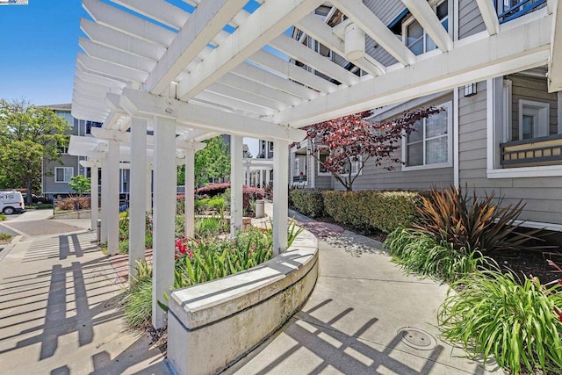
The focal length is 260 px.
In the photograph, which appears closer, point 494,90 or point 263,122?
point 263,122

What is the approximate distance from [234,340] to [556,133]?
841cm

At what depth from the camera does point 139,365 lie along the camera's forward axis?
2.58 m

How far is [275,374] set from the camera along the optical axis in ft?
7.58

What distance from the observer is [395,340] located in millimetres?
2725

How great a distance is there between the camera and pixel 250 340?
8.57ft

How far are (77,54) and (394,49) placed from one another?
3795 mm

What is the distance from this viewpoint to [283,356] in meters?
2.53

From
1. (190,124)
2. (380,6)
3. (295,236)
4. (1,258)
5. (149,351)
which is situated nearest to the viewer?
(149,351)

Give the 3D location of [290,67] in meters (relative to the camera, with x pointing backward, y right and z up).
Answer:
(-3.15, 0.11, 1.44)

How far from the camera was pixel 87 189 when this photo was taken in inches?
703

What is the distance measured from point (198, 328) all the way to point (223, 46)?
2.48m

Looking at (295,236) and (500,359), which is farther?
(295,236)

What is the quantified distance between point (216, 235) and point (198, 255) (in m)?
2.88

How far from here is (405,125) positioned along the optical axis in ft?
23.3

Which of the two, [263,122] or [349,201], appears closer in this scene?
[263,122]

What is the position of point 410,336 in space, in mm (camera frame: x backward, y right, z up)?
(-2783, 1372, -1581)

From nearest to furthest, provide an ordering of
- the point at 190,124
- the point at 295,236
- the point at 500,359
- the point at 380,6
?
1. the point at 500,359
2. the point at 190,124
3. the point at 295,236
4. the point at 380,6

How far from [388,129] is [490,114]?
7.86 feet

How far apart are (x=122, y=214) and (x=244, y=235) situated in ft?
24.9

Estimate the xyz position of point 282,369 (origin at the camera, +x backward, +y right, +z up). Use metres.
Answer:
(-2.37, 0.01, -1.64)

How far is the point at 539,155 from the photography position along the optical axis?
15.5 feet

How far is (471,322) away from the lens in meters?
2.57
